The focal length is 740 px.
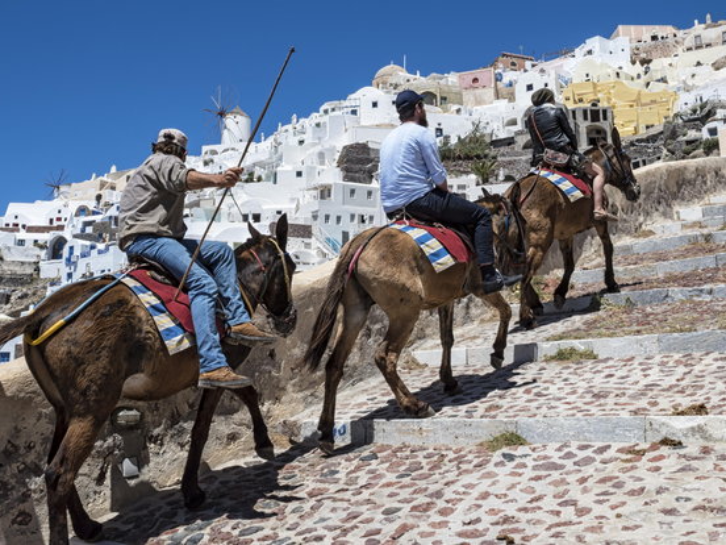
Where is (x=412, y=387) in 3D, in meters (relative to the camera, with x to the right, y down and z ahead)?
(0.48, 1.15, 7.43)

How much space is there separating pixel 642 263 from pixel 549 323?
12.9 feet

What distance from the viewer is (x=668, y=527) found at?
3575 mm

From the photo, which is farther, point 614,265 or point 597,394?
point 614,265

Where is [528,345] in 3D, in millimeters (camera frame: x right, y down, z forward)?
(1651, 737, 7642)

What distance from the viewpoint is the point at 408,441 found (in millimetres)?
5577

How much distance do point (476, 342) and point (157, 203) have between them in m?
4.88

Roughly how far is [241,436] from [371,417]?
111 centimetres

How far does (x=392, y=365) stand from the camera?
19.0 ft

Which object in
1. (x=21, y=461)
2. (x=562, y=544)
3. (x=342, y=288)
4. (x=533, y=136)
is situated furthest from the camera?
(x=533, y=136)

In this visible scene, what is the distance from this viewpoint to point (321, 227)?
5896 centimetres

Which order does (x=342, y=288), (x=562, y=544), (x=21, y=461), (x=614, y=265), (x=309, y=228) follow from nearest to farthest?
(x=562, y=544) → (x=21, y=461) → (x=342, y=288) → (x=614, y=265) → (x=309, y=228)

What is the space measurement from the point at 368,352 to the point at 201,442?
11.3 ft

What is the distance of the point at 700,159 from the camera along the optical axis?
59.2 ft

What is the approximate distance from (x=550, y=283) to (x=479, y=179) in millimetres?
54967

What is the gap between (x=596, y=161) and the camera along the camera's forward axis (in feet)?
33.9

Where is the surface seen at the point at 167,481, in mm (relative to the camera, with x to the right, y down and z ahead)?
(-1487, 1589, 5496)

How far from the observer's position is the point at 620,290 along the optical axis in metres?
10.2

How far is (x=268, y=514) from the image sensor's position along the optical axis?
465 cm

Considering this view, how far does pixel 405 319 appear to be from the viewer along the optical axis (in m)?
5.85

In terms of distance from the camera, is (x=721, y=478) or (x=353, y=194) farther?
(x=353, y=194)

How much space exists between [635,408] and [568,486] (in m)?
1.36

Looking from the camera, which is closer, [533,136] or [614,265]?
[533,136]
